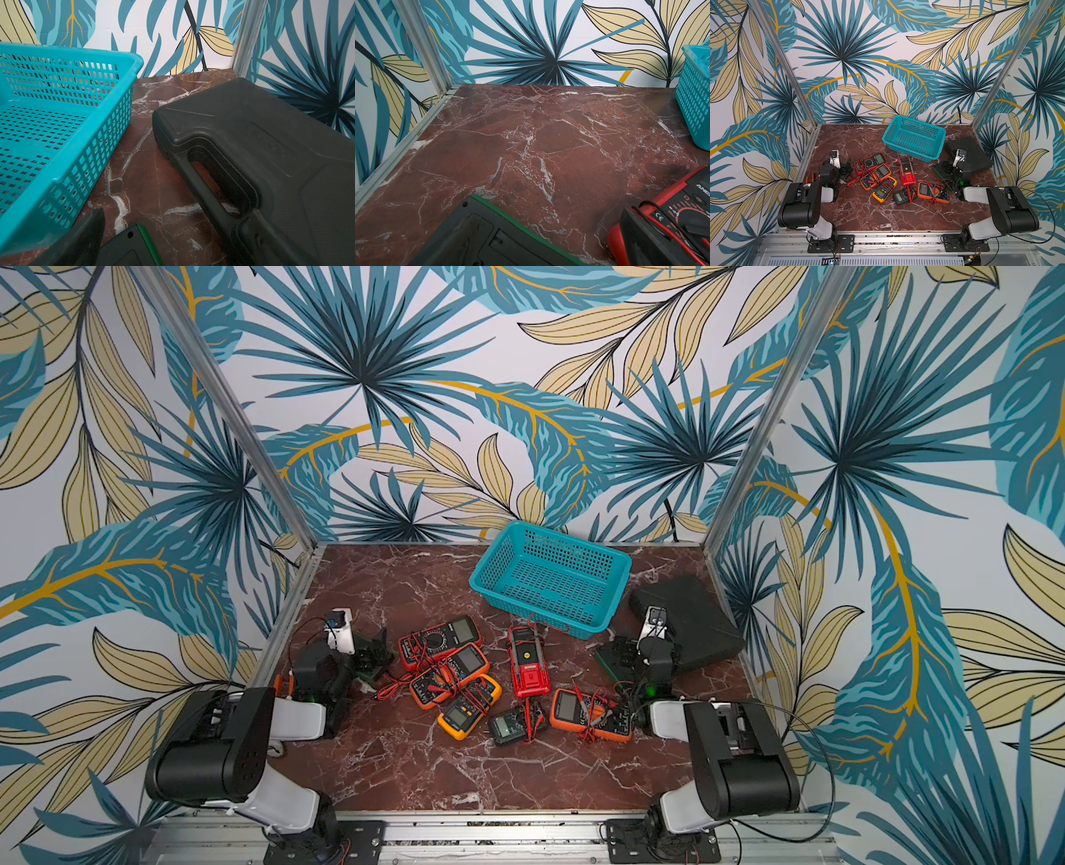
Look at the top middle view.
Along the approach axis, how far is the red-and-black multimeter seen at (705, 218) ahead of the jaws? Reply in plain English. In the gripper's forward direction, the gap from the tips to the red-and-black multimeter seen at (705, 218) measures 35 millimetres.
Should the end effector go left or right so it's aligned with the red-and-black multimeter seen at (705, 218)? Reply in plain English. With respect to the fingers, the red-and-black multimeter seen at (705, 218) is located on the right.
